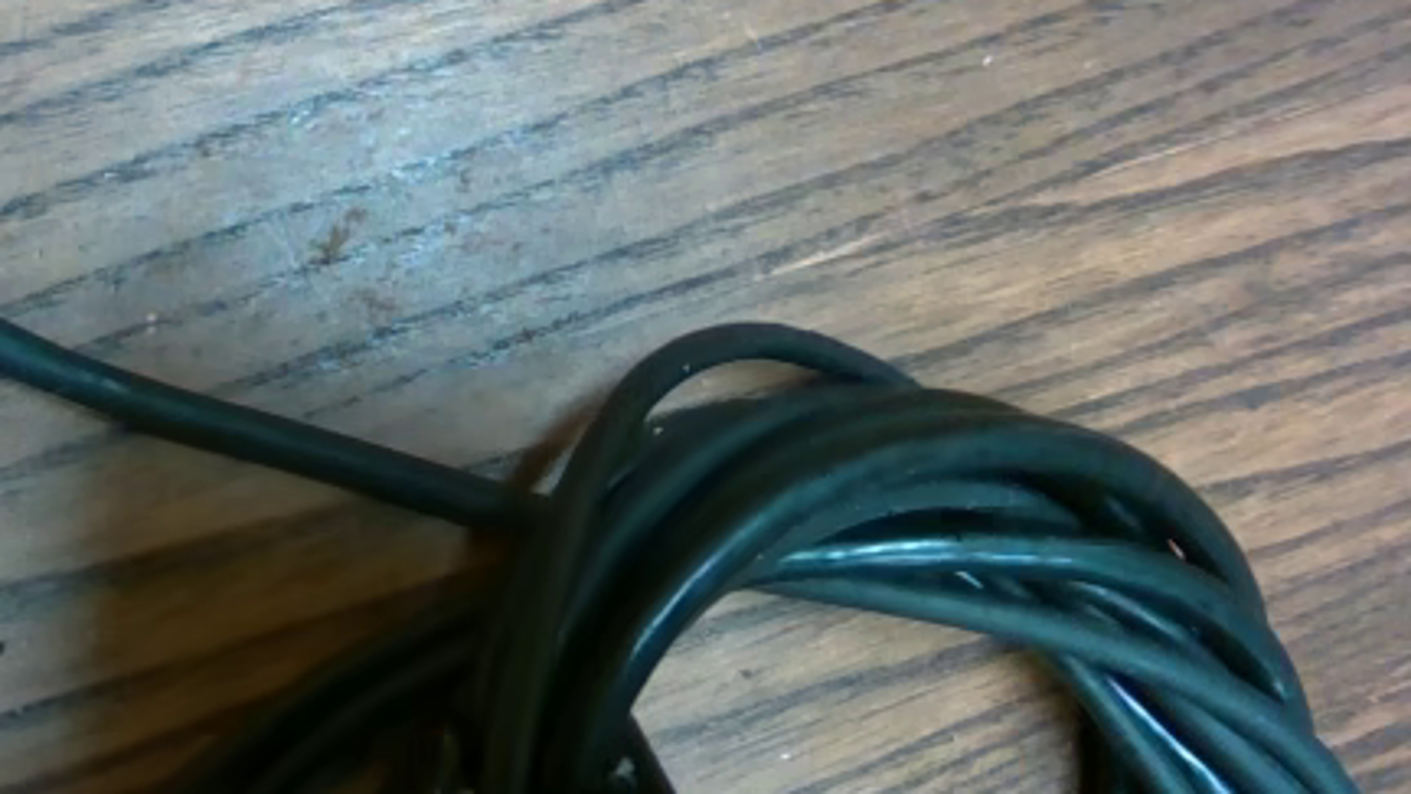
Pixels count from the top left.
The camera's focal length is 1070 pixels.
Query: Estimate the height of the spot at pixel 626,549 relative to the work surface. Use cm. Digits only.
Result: 1.6
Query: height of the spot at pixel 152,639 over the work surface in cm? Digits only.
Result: 0.0
